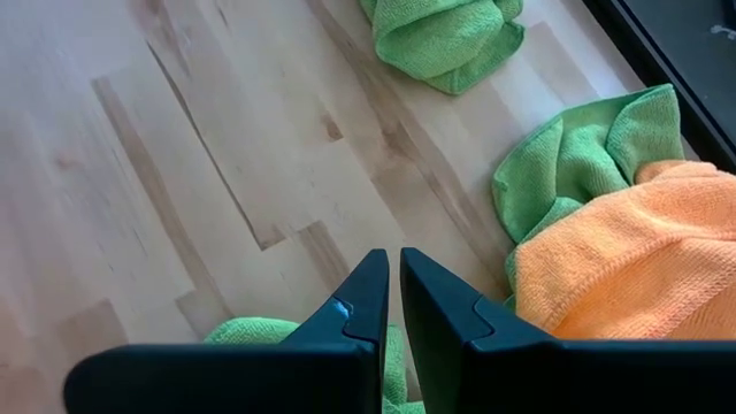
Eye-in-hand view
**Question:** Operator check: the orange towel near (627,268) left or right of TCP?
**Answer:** Right

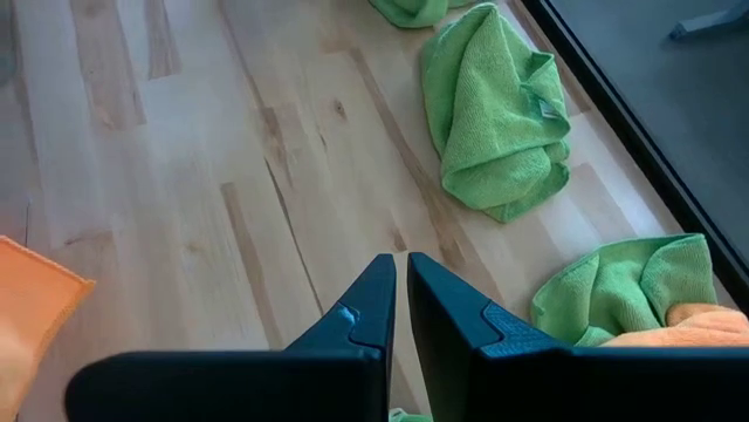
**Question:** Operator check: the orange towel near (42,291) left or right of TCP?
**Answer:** Left

